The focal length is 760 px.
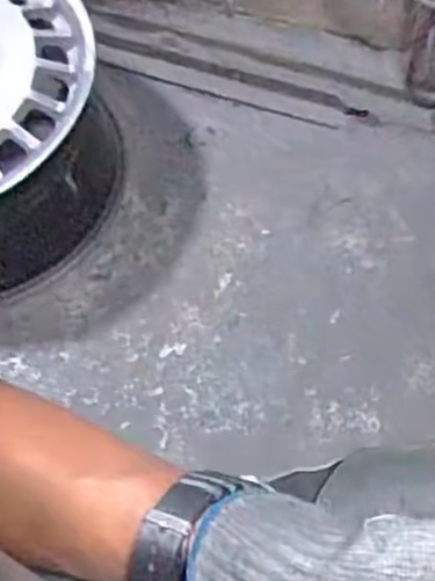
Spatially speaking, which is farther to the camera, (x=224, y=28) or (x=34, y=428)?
(x=224, y=28)

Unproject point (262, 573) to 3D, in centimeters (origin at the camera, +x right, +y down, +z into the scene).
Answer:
(1.6, 9.8, 25.3)

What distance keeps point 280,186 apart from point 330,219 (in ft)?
0.320

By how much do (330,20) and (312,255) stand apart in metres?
0.403

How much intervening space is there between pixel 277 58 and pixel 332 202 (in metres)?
0.272

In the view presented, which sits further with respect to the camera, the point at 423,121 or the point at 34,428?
the point at 423,121

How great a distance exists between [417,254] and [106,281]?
46.8cm

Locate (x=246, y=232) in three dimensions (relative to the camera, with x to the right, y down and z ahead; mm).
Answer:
(46, -87, 1185)

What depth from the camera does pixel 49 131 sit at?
1.000 meters

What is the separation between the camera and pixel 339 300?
1.117 m

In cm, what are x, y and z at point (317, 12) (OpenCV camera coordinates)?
(16.4, -44.9, 126.9)

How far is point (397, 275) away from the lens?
1136mm

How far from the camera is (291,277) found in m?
1.140

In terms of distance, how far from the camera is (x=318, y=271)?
1.146 meters

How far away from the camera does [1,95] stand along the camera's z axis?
101.2cm

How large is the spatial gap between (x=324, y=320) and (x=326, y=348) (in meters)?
0.043

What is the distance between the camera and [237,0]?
132.7cm

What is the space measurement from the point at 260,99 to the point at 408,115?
0.242 metres

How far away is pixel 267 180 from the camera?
1219 millimetres

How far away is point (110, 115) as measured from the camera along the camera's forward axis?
48.94 inches
